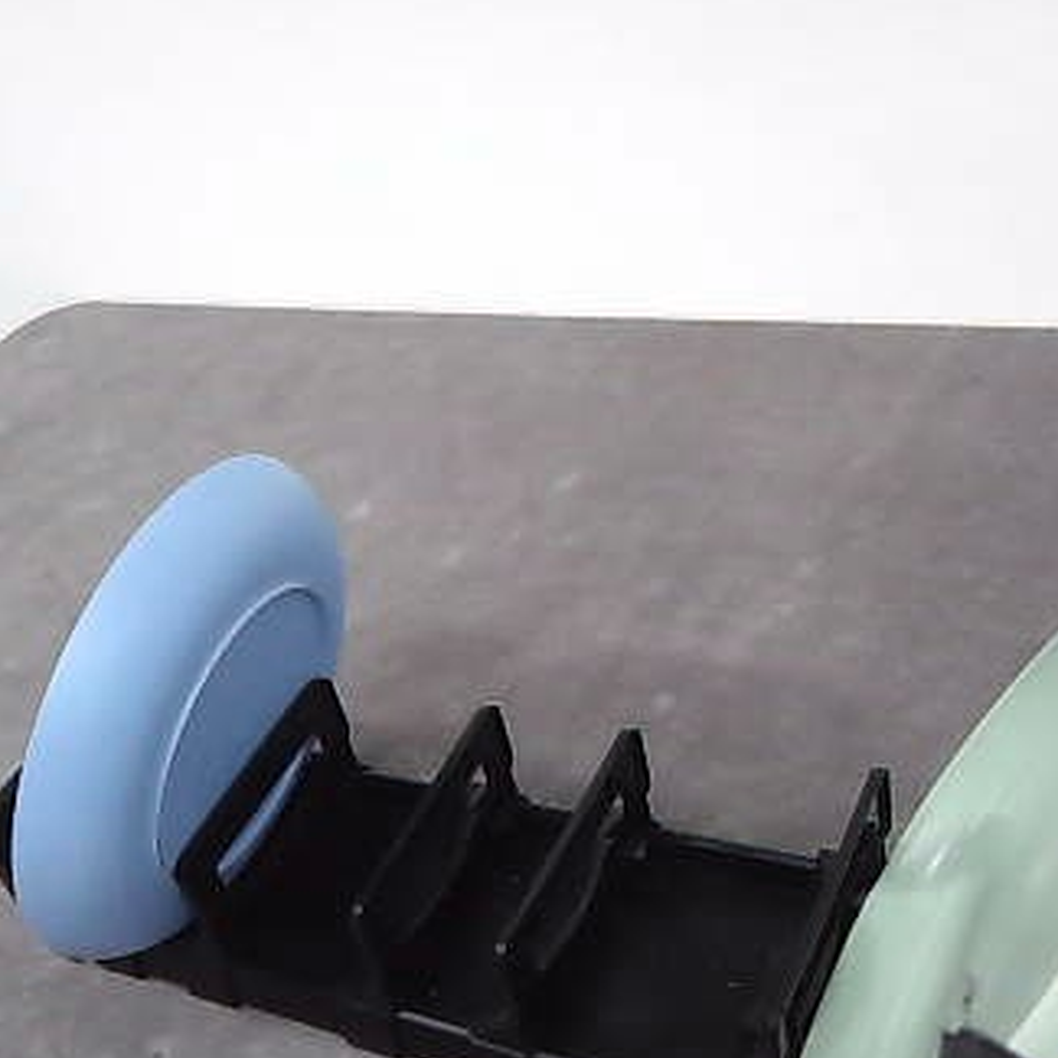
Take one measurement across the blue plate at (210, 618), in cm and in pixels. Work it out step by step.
Actual span ≈ 18.4 cm
Edge pixels: (38, 931), (303, 477)
Span in the image = √((303 - 38)² + (931 - 477)²) = 526 px
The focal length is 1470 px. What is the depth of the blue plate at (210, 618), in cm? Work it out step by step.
Depth = focal length × actual span / span in the image = 1470 × 18.4 / 526 = 51.4 cm
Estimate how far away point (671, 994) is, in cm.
51.4
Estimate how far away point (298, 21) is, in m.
0.84
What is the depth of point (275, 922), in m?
0.59
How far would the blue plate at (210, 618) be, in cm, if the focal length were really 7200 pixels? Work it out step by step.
Depth = focal length × actual span / span in the image = 7200 × 18.4 / 526 = 251.9 cm
